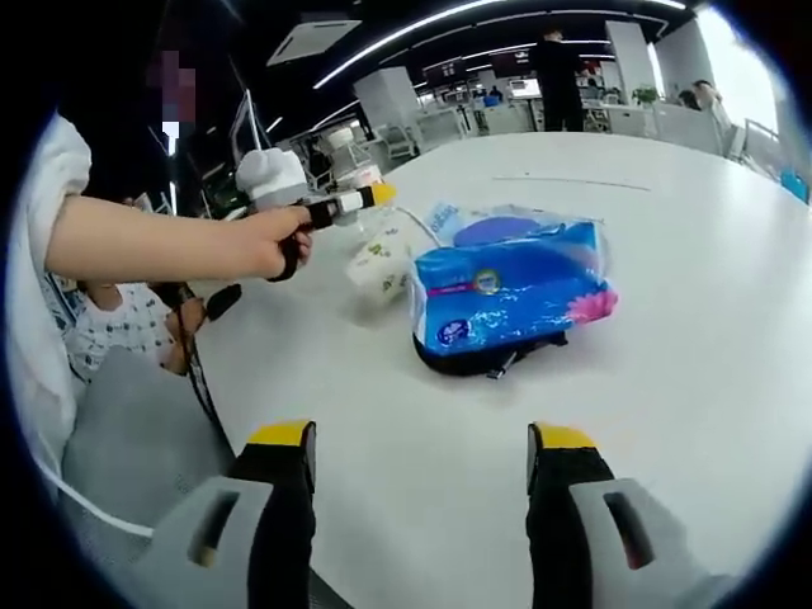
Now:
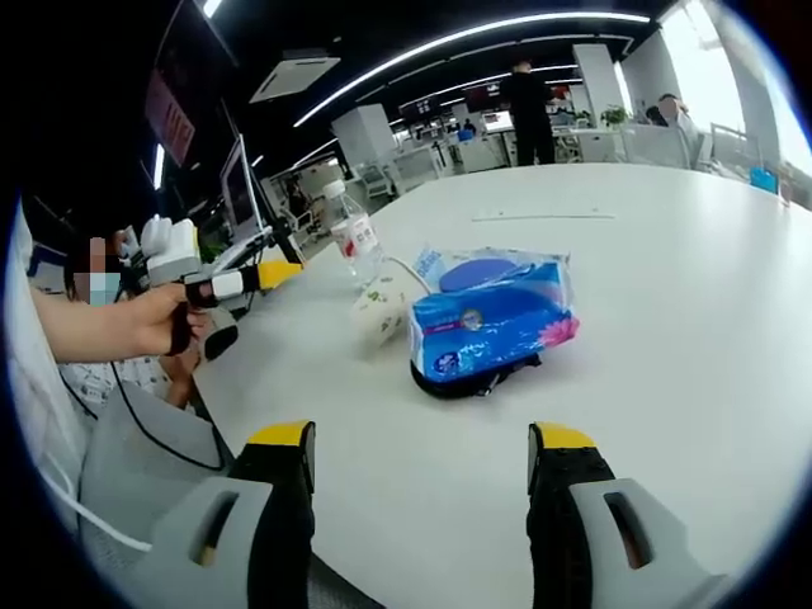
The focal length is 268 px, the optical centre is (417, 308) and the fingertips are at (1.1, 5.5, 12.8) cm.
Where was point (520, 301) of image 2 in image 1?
[547, 264]
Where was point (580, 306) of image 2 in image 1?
[618, 278]
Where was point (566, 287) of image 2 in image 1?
[603, 253]
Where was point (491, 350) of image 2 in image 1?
[509, 321]
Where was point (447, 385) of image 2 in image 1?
[452, 360]
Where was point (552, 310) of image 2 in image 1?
[585, 280]
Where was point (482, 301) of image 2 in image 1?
[501, 260]
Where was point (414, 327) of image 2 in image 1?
[415, 287]
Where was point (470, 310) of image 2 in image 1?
[486, 270]
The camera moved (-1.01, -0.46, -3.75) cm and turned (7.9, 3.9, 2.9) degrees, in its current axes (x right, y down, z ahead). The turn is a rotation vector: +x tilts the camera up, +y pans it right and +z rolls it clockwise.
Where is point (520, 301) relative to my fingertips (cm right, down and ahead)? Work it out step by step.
Same point in image 1: (547, 264)
Lens distortion: small
With the camera's turn undone = (547, 264) rotated by (-7.9, -3.9, -2.9) degrees = (522, 296)
Shift in y = 296 - 301 = -5 px, too small to triangulate
Estimated depth ≈ 21.1 cm
Right of the camera ≈ 8.6 cm
Down from the camera ≈ -0.6 cm
From the fingertips = (right, down, depth) - fingertips = (8.6, -0.6, 21.1) - (1.1, 5.5, 12.8) = (7.5, -6.1, 8.3) cm
Between the fingers? no
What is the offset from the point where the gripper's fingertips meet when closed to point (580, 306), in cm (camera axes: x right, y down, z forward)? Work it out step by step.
Same point in image 1: (618, 278)
Lens distortion: too large to triangulate
Estimated depth ≈ 24.2 cm
Right of the camera ≈ 17.0 cm
Down from the camera ≈ -0.2 cm
From the fingertips = (right, down, depth) - fingertips = (17.0, -0.2, 24.2) - (1.1, 5.5, 12.8) = (15.9, -5.7, 11.4) cm
Between the fingers? no
